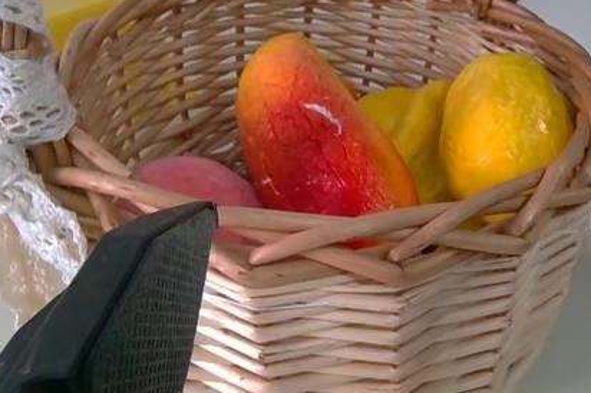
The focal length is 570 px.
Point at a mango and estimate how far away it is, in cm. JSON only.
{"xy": [320, 158], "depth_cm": 19.7}
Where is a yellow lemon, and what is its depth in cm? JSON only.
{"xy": [505, 128], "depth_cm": 19.6}
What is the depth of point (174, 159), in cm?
21.7
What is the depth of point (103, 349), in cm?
6.2
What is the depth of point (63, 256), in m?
0.144
